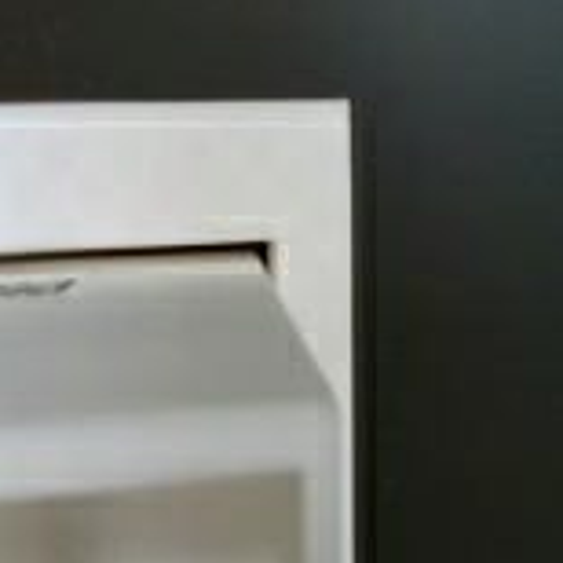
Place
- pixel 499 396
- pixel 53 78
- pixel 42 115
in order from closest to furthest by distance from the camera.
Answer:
pixel 42 115, pixel 53 78, pixel 499 396

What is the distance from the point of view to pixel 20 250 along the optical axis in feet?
0.472

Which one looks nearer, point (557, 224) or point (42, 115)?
point (42, 115)

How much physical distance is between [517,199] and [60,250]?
0.459 feet

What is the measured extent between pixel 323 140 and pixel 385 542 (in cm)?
8.3

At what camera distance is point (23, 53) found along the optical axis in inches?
6.66

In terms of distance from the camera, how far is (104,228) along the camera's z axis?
0.478 ft

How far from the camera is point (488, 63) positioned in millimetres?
186

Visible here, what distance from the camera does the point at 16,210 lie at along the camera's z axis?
0.143 meters

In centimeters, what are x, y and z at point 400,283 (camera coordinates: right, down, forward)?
(3.8, 0.0, 18.6)

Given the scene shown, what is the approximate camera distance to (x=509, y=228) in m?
0.189

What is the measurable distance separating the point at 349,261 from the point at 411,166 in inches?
1.67

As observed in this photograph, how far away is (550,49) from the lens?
18.8 cm

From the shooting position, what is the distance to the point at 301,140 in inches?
5.94

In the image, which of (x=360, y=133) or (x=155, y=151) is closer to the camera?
(x=155, y=151)

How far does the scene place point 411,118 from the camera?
184 millimetres

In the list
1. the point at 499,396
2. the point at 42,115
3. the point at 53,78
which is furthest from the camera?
the point at 499,396

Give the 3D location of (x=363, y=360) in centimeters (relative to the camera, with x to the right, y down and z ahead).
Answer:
(2.7, 1.4, 18.6)

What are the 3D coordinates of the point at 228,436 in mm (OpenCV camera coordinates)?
(-6, 10, 63)

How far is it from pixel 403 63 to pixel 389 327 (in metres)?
0.047

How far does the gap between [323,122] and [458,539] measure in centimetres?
9.7
